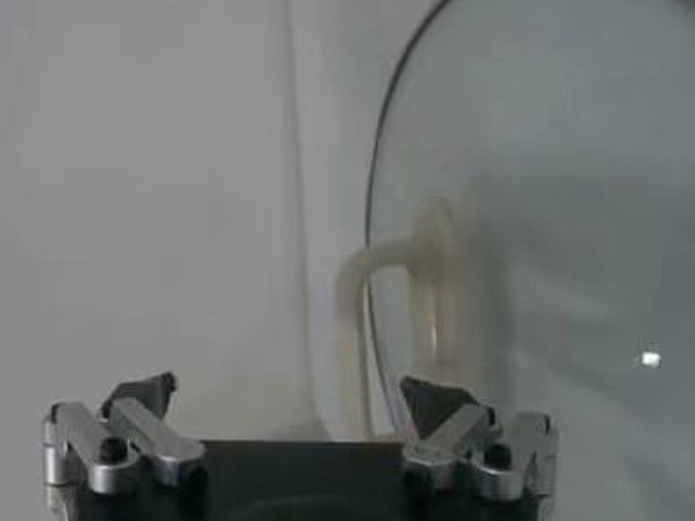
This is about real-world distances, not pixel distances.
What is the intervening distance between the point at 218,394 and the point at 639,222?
1.518ft

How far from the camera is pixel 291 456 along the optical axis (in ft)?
0.529

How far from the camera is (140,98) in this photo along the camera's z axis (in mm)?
469

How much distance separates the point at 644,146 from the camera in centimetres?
16.6

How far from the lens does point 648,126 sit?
16.4 cm

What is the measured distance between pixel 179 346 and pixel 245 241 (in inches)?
4.60

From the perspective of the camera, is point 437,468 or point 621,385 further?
point 621,385

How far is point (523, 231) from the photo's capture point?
0.720 ft

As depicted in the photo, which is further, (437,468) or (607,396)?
(607,396)

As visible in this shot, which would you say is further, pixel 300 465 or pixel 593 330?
pixel 593 330

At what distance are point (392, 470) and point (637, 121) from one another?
0.374ft

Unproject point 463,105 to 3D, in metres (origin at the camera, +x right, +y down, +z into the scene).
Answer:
(0.047, -0.064, 0.247)

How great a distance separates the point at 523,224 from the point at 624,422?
7.2 cm

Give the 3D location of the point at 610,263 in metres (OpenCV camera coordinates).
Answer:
(0.076, 0.001, 0.182)

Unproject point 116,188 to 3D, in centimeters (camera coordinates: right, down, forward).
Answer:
(-20.0, -6.2, 48.1)

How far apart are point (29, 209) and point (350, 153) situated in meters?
0.280

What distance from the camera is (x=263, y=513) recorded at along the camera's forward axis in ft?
0.446

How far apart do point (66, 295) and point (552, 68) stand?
44.0 cm

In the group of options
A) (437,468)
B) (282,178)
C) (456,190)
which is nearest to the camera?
(437,468)

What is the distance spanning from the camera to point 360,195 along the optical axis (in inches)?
15.30

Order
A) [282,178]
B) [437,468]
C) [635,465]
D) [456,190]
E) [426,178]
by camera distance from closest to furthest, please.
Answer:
[437,468] → [635,465] → [456,190] → [426,178] → [282,178]

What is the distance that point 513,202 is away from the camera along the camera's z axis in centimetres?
22.3

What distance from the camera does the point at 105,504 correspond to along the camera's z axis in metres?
0.134
